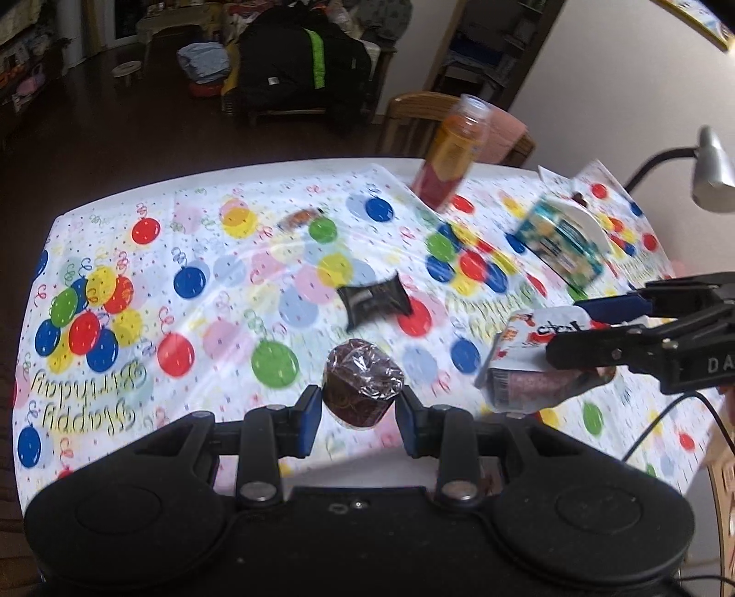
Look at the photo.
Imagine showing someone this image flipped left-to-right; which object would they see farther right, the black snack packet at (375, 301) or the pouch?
the black snack packet
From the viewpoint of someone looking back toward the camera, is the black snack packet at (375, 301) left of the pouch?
no
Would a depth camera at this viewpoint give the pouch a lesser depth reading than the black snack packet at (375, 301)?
yes
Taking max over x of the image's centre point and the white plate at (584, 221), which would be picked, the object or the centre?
the object
